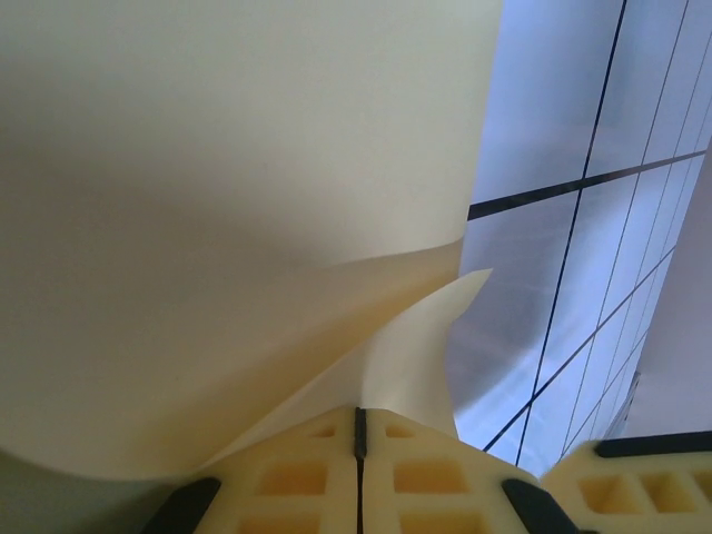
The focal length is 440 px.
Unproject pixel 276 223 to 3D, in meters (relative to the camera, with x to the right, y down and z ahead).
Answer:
(-0.011, -0.007, 0.065)

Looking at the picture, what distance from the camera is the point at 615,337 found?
13.34 inches

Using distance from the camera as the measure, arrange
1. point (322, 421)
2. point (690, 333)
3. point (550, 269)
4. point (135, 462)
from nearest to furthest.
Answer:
1. point (135, 462)
2. point (322, 421)
3. point (550, 269)
4. point (690, 333)

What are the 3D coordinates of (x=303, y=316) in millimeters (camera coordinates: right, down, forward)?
(-9, 8, 75)

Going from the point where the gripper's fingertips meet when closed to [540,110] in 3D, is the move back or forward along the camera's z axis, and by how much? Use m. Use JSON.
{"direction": "forward", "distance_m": 0.028}

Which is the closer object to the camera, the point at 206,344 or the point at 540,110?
the point at 206,344

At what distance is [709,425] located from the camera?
22.21 inches

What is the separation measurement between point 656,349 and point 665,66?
0.486 metres

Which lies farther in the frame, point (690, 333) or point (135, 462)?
point (690, 333)

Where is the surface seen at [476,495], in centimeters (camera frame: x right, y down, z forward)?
(1.7, 3.1, 6.0)

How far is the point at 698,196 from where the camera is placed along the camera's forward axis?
481 mm

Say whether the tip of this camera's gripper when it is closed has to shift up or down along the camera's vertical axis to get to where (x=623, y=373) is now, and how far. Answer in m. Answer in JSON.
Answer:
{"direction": "down", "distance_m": 0.071}

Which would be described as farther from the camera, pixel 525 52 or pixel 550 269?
pixel 550 269

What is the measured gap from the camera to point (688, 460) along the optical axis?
3.95 inches

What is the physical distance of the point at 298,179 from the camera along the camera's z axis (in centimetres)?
6.6

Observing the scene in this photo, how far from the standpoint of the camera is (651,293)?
42.7 centimetres

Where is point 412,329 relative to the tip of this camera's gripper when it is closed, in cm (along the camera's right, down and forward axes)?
(1.2, -2.0, 0.9)

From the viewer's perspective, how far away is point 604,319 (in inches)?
11.12

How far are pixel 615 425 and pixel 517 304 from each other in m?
0.491

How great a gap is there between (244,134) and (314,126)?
0.012 metres

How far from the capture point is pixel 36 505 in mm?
51

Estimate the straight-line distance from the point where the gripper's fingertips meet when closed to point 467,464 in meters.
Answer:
0.031

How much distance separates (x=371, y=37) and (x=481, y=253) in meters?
0.068

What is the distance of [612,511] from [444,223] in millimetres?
77

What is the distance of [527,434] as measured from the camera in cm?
21.6

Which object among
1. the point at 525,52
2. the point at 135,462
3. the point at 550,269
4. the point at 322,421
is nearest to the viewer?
the point at 135,462

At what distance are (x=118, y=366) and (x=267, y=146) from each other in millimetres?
34
